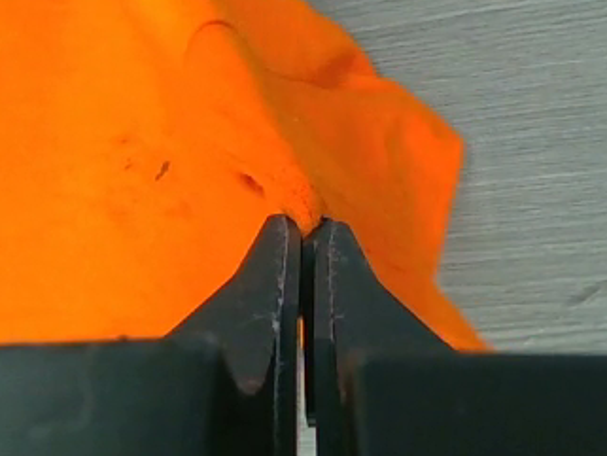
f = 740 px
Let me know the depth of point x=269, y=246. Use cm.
about 12.7 cm

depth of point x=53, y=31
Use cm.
about 42.1 cm

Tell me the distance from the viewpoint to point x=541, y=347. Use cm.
about 32.8 cm

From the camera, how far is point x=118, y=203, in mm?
about 400 mm

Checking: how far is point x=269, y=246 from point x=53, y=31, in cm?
about 34.4 cm

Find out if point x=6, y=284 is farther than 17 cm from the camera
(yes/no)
yes

